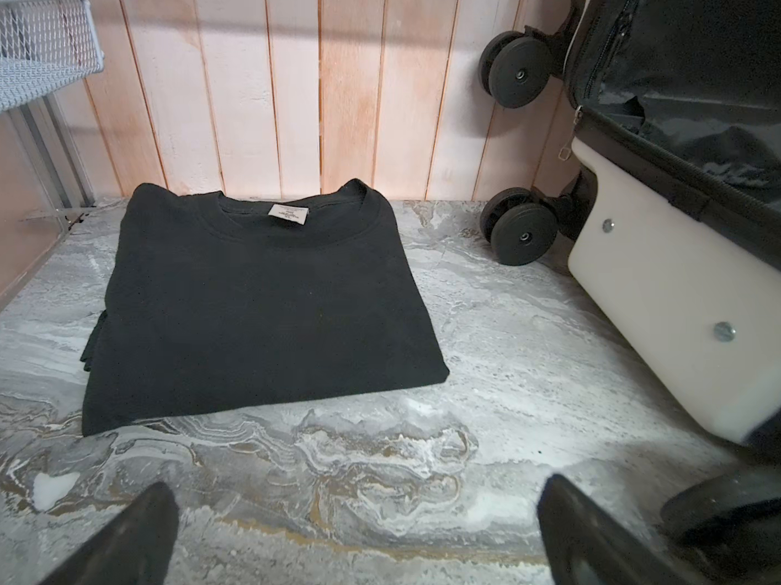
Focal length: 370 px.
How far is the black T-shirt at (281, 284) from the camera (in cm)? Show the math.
Real size ≈ 22.6 cm
Opposite edges: (104, 311), (407, 266)
Size in the image = √((407 − 104)² + (311 − 266)²) = 306 px
Depth = focal length × real size ÷ size in the image = 370 × 22.6 ÷ 306 = 27.3 cm
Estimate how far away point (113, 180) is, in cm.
43.9
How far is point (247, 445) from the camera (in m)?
0.21
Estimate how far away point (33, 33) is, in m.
0.26
